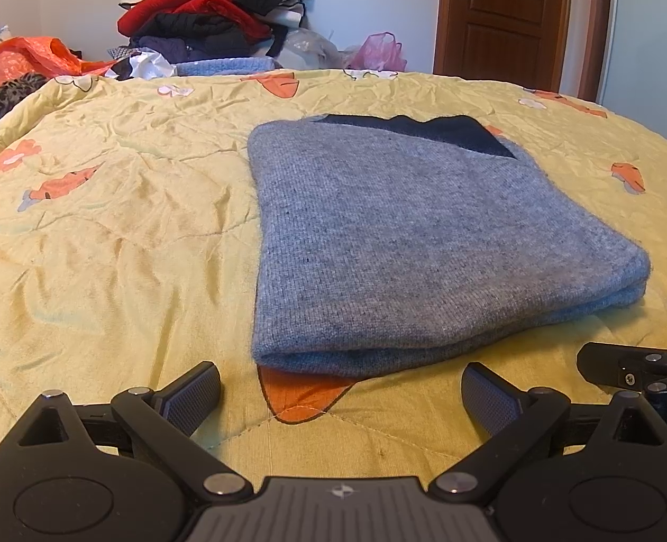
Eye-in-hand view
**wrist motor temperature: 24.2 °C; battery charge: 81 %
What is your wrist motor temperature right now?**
My wrist motor temperature is 24.2 °C.

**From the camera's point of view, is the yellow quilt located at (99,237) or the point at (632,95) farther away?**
the point at (632,95)

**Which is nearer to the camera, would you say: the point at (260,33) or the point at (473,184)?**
the point at (473,184)

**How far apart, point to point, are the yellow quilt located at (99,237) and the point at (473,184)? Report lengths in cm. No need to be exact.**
23 centimetres

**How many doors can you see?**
I can see one door.

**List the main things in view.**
Folded grey knitwear, yellow patterned quilt, pile of clothes, plastic bags, brown door, gripper fingers

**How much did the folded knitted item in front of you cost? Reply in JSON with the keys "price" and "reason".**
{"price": null, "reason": "The photo doesn't show what it cost, so I can't tell."}

